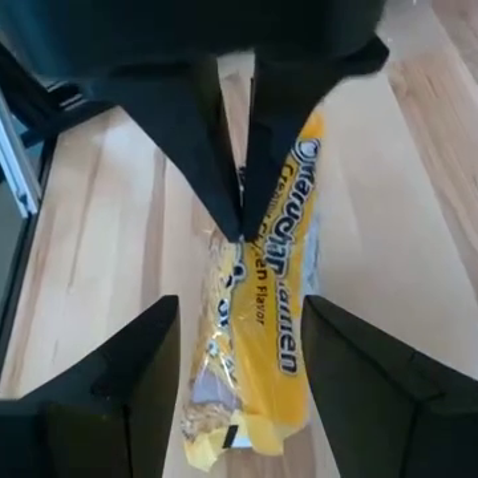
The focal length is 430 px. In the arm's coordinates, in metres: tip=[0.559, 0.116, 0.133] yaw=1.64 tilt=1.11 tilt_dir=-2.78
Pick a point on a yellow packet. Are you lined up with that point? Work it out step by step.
Yellow packet: at (247, 400)
Going straight down, the gripper lands at: (297, 369)
Gap right in the picture ≈ -0.018 m
Gap up in the picture ≈ -0.007 m
Picture right, in the arm's axes = (cos(yaw), sin(yaw)) = (cos(1.64), sin(1.64)) = (-0.069, 0.998)
Picture up, in the arm's axes = (-sin(yaw), cos(yaw)) = (-0.998, -0.069)
Move = gap right · picture right + gap up · picture up = -0.018 · (-0.069, 0.998) + (-0.007) · (-0.998, -0.069) = (0.008, -0.017) m
Target = tip + move = (0.559, 0.116) + (0.008, -0.017) = (0.567, 0.099) m
Length of the move = √(0.008² + (-0.017)²) = 0.019 m
Lined up (within 0.02 m)? 0.019 < 0.02, so yes
